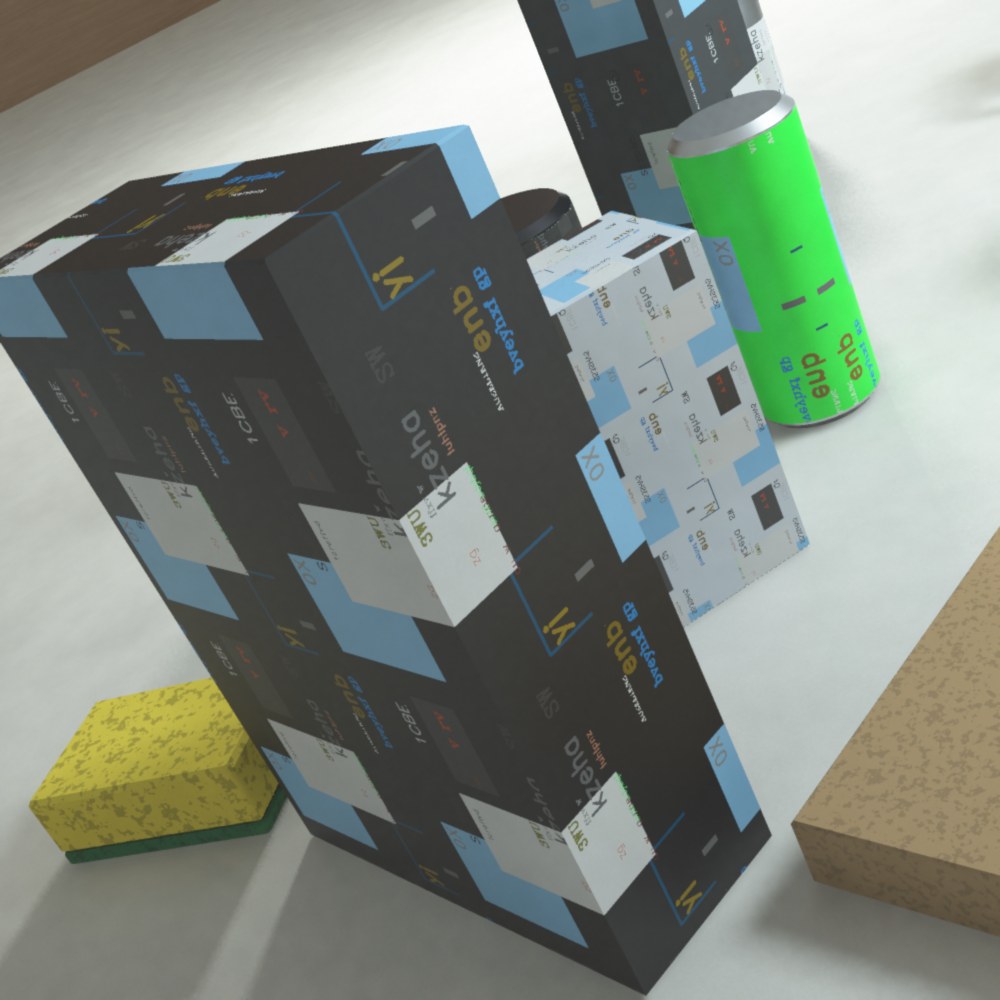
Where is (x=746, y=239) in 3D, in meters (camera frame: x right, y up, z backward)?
(0.097, 0.103, -0.554)

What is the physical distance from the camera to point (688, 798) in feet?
1.249

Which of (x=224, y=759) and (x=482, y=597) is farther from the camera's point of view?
(x=224, y=759)

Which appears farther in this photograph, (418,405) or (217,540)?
(217,540)

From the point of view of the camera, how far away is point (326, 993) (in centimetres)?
42.8

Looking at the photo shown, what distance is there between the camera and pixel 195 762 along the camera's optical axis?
505 mm

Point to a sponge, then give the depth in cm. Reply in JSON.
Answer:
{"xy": [157, 777], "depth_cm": 50.7}

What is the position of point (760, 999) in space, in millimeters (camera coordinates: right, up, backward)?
(67, -129, -362)

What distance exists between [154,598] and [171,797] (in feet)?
0.747

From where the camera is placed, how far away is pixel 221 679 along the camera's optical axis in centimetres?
45.9

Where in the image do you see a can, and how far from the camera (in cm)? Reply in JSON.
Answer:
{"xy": [775, 257], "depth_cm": 55.6}

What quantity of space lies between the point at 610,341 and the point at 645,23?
23.8 cm

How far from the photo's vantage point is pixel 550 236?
62.2 cm

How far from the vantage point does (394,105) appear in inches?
62.14

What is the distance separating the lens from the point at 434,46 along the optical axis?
1805 millimetres

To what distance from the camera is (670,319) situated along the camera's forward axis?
472mm

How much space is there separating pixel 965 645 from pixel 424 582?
17.9 centimetres

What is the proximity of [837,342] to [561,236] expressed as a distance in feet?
0.437
